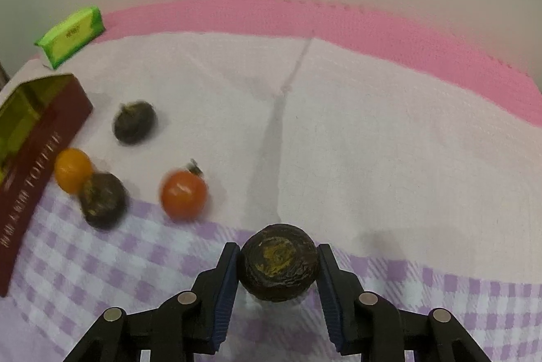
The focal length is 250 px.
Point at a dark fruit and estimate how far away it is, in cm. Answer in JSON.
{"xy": [279, 263], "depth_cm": 10.3}
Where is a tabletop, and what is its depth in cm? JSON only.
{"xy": [357, 136], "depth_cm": 19.6}
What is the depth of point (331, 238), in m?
0.154
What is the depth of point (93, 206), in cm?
13.9
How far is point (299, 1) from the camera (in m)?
0.352
